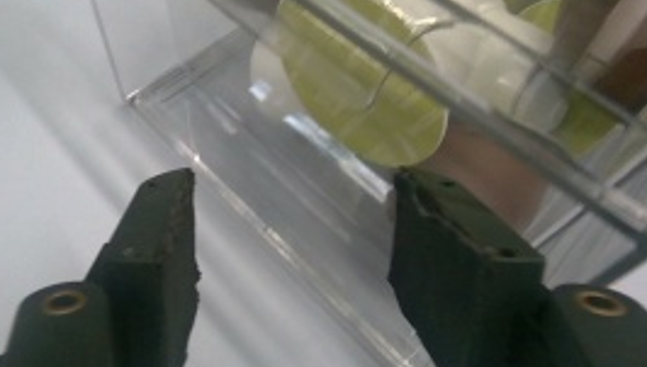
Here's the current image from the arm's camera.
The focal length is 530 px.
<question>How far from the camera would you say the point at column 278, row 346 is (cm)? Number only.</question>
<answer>16.7</answer>
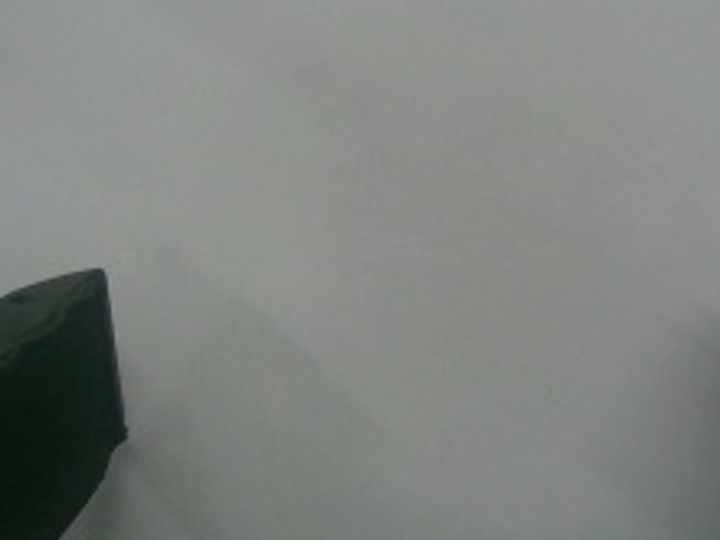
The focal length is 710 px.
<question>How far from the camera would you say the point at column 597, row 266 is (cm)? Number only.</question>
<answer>11.0</answer>
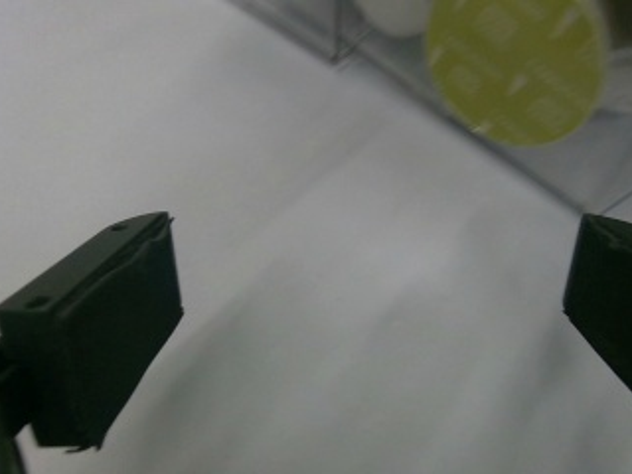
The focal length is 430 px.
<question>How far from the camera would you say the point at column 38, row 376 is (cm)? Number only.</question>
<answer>6.5</answer>
